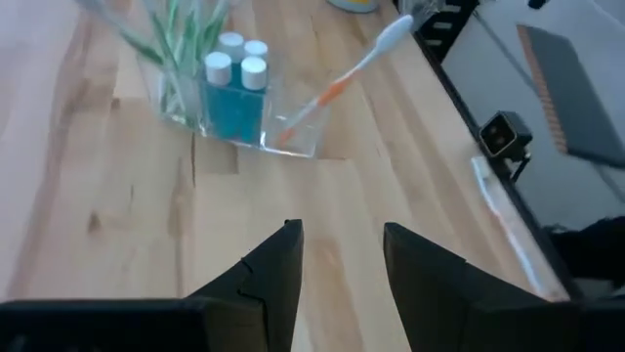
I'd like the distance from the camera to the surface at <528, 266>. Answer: 13.3 in
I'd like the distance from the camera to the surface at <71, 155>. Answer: 12.0 in
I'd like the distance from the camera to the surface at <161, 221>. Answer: 11.3 in
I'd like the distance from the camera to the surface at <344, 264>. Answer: 11.8 in
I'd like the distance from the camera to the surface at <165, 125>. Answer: 13.6 in
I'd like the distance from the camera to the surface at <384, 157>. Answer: 15.1 in
